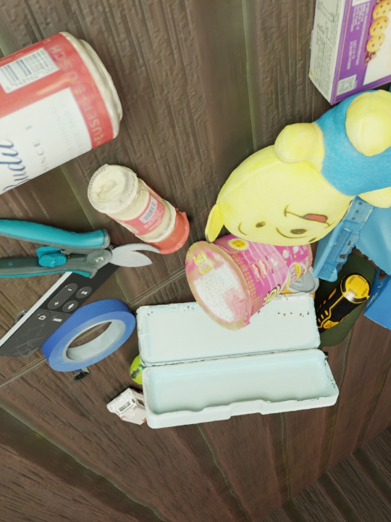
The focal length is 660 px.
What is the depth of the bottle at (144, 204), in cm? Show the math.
Edge pixels: (91, 175), (187, 239)
Actual span ≈ 9.4 cm
Span in the image = sqrt((187 - 91)^2 + (239 - 175)^2) = 115 px
Depth = focal length * actual span / span in the image = 660 * 9.4 / 115 = 53.9 cm
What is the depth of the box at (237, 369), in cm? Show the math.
Edge pixels: (141, 388), (329, 364)
Actual span ≈ 19.8 cm
Span in the image = sqrt((329 - 141)^2 + (388 - 364)^2) = 190 px
Depth = focal length * actual span / span in the image = 660 * 19.8 / 190 = 68.8 cm
